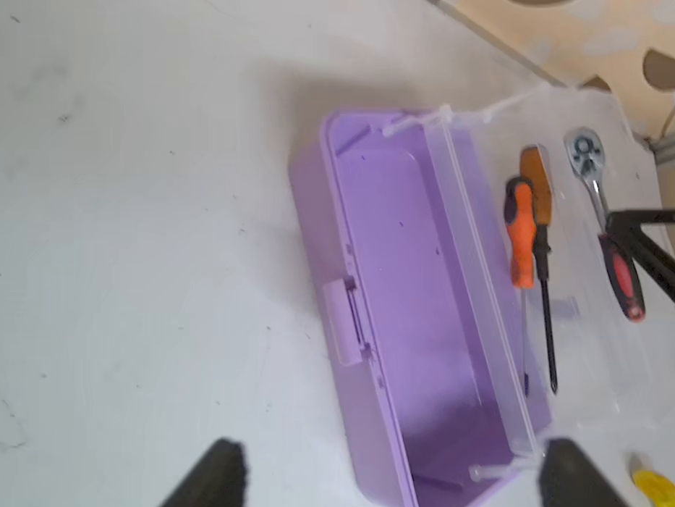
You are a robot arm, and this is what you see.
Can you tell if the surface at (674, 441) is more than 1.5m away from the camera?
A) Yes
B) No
B
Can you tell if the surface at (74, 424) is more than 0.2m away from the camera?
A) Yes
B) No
A
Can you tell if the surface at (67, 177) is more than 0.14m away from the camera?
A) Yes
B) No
A
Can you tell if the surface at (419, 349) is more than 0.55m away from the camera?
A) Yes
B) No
B
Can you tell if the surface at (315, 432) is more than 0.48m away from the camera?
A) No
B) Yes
A
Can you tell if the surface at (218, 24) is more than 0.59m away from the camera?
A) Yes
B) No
B
